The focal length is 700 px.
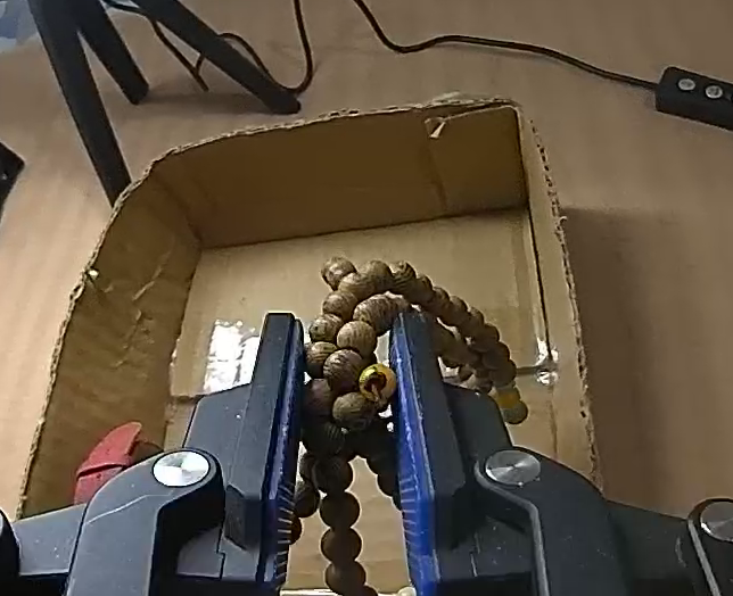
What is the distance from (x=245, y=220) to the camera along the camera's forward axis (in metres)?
0.309

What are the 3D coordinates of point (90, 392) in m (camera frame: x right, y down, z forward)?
(-0.103, 0.039, 0.251)

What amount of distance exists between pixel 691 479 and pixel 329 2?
1.146 ft

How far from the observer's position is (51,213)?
387 mm

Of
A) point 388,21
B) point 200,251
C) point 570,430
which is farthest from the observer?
point 388,21

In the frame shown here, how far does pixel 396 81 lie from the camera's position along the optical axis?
362 mm

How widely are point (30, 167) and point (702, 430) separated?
0.411m

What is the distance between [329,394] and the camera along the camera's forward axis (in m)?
0.119

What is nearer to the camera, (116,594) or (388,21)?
(116,594)

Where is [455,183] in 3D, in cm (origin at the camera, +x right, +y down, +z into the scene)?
(3.6, -4.6, 28.1)

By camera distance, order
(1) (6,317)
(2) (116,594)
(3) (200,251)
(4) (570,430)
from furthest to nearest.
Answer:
(1) (6,317), (3) (200,251), (4) (570,430), (2) (116,594)

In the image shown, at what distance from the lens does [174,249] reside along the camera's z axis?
30.7 centimetres

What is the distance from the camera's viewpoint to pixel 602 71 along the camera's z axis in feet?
1.055

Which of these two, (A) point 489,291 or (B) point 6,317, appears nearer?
(A) point 489,291

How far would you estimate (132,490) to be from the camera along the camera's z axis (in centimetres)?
7.9

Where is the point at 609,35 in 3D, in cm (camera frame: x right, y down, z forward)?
(13.1, -13.4, 33.6)

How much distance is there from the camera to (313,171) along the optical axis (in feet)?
0.932

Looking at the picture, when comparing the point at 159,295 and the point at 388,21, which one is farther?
the point at 388,21

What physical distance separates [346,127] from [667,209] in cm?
13.9

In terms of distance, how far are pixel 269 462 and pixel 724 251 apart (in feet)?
0.768

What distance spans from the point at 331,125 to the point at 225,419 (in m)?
0.189

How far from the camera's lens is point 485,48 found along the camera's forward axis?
0.356 meters

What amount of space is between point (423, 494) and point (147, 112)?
386mm
